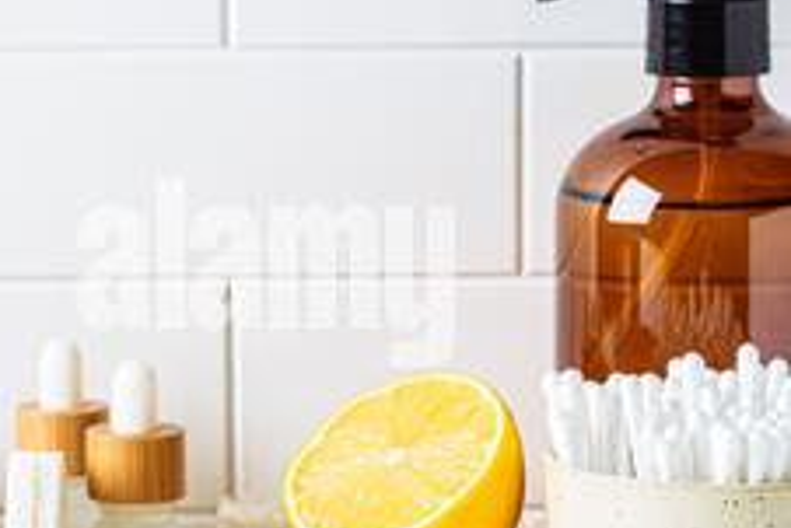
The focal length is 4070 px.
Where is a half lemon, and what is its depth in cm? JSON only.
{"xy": [411, 484], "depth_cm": 109.8}
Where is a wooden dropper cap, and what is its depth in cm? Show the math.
Location: (134, 445)
Edge pixels: (131, 361), (138, 501)
Span in the image = sqrt((138 - 131)^2 + (501 - 361)^2) = 140 px
Physical span: about 3.9 cm
Distance from the camera = focal length * physical span / span in the image = 4070 * 3.9 / 140 = 113.4 cm
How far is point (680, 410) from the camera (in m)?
1.067
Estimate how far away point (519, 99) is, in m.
1.185
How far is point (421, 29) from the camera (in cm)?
118.1
